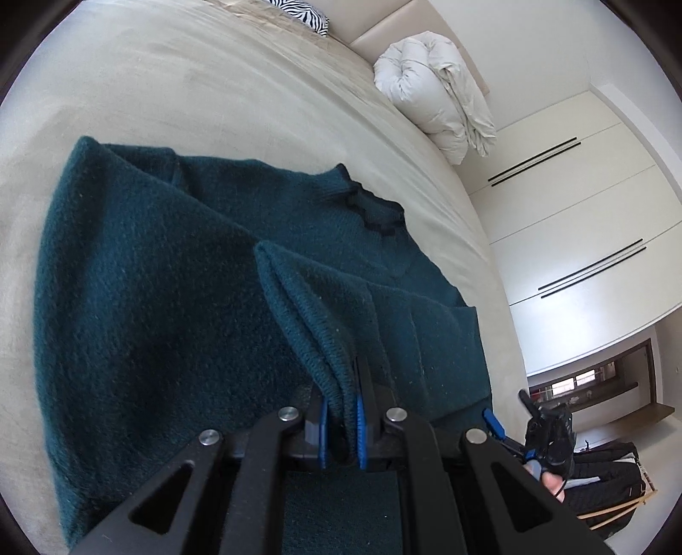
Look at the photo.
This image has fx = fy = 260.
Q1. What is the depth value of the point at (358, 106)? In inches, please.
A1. 18.6 in

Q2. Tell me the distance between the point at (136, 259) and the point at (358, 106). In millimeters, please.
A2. 577 mm

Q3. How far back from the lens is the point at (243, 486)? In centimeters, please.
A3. 4.7 cm

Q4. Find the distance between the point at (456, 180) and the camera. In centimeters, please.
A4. 117.3 cm

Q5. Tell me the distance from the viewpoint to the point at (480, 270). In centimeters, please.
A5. 69.5 cm

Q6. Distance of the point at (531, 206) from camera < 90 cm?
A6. No

